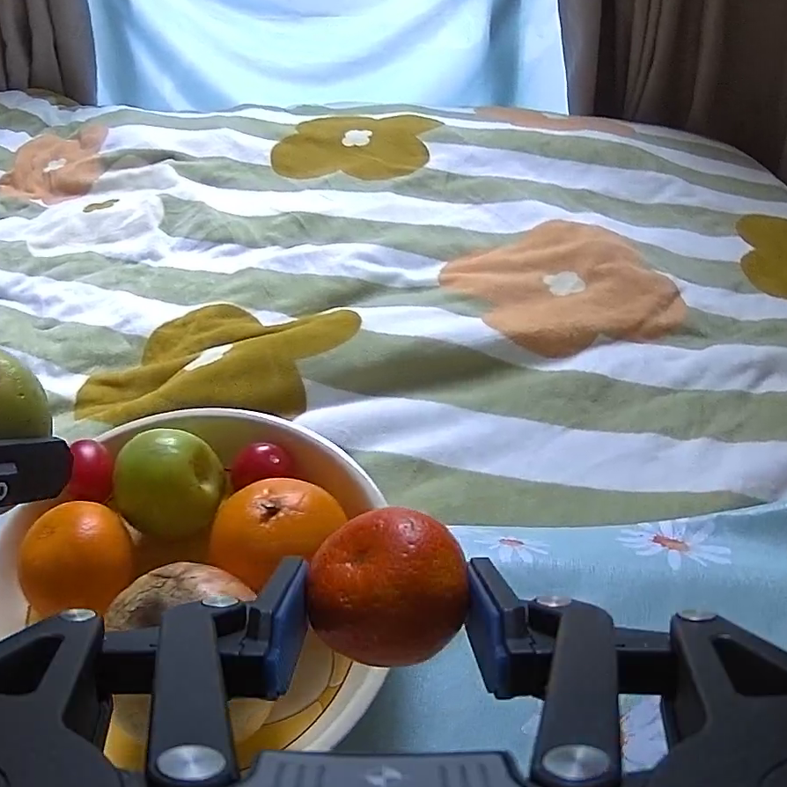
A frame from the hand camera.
What gripper opening do I need for the reddish orange located at (389, 584)?
[A] 2 centimeters
[B] 6 centimeters
[C] 1 centimeter
[D] 3 centimeters
Answer: D
Estimate depth: the reddish orange located at (389, 584).
[A] 12 centimeters
[B] 5 centimeters
[C] 8 centimeters
Answer: A
Depth to the mandarin located at (282, 517), please.
[A] 26 centimeters
[B] 49 centimeters
Answer: A
